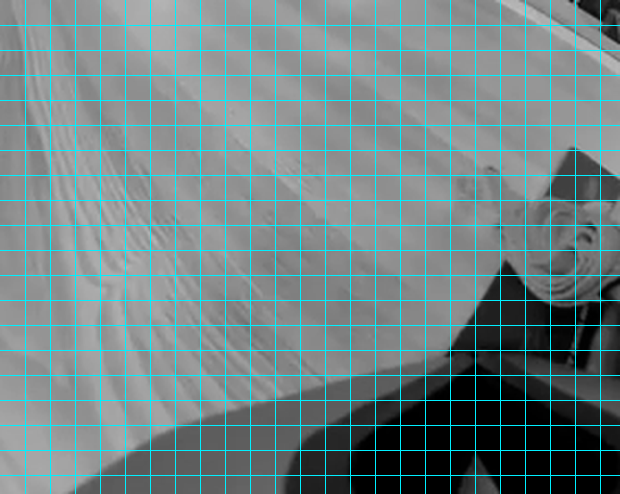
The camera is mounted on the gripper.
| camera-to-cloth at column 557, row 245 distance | 10.6 centimetres |
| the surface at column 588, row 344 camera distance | 10.9 centimetres |
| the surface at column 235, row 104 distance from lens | 18.2 centimetres |
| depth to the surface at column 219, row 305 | 12.2 centimetres |
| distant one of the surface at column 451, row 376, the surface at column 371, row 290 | the surface at column 371, row 290 |
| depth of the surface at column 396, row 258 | 13.5 centimetres |
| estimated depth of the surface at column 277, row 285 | 12.6 centimetres |
